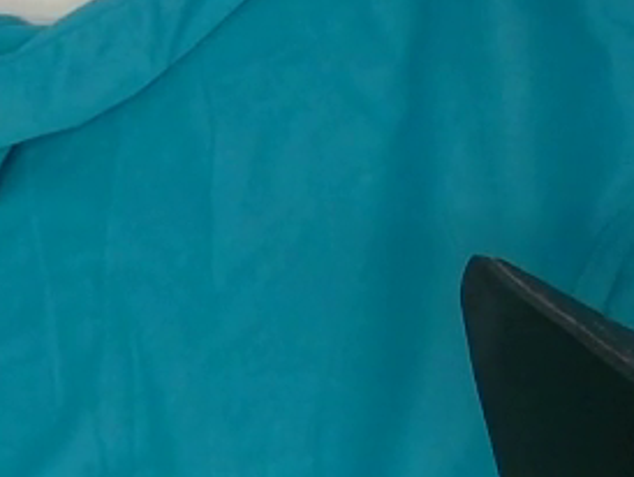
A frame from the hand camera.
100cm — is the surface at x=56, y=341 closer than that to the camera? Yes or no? Yes.
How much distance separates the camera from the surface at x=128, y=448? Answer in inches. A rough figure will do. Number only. 19
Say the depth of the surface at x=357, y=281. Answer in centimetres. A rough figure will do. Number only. 45
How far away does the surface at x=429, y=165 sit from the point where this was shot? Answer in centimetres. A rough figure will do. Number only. 43
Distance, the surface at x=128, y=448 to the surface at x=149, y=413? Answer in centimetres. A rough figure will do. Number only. 2
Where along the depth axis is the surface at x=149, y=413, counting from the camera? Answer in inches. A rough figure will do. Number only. 19
